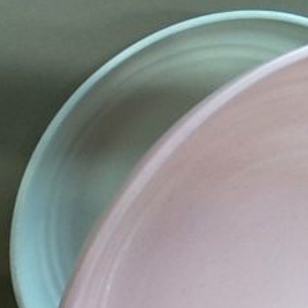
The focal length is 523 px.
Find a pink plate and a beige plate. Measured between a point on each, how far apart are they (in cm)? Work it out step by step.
Pink plate: at (302, 272), depth ≈ 17.7 cm
Beige plate: at (106, 158), depth ≈ 22.3 cm
Offset in the image plane ≈ 7.7 cm
Depth offset = 22.3 − 17.7 = 4.6 cm
Straight-line distance = √(offset in the image plane² + depth offset²) = √(7.7² + 4.6²) = 9.0 cm
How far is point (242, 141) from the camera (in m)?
0.15
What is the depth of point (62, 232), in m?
0.23
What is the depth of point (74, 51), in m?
0.22
